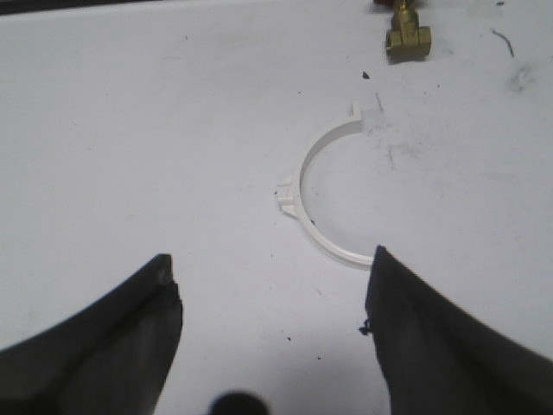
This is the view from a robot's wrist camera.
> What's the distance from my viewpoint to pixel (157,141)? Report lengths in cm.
36.0 cm
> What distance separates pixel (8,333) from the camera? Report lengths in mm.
310 mm
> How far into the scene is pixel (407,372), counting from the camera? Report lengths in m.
0.093 m
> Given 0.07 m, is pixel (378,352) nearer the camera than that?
No
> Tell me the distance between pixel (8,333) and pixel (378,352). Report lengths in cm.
30.6 cm
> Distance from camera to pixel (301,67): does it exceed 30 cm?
Yes
